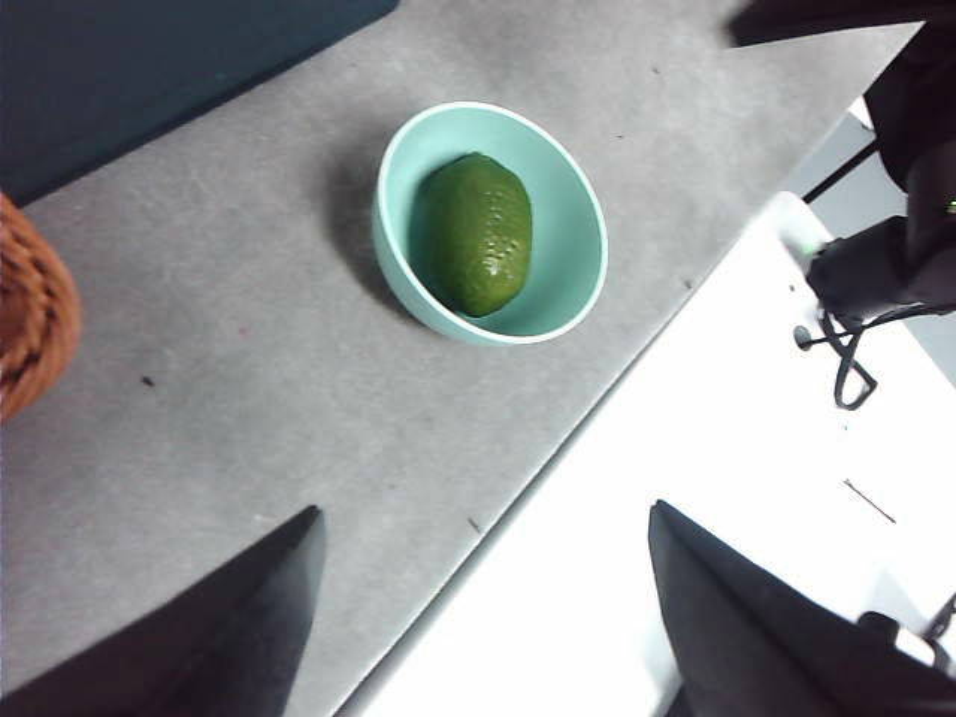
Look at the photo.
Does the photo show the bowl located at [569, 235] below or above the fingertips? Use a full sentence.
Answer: The bowl located at [569, 235] appears above the fingertips in the photo.
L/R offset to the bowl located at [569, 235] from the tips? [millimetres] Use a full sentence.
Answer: To line the gripper up with the bowl located at [569, 235], it needs to move 41 millimetres right.
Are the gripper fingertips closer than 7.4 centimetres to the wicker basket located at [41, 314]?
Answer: nope
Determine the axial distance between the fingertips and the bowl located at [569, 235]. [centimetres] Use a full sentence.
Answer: The approach depth from the fingertips to the bowl located at [569, 235] is about 25.1 centimetres.
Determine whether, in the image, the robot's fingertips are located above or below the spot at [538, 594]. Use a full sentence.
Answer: The robot's fingertips appear above the spot at [538, 594] in the image.
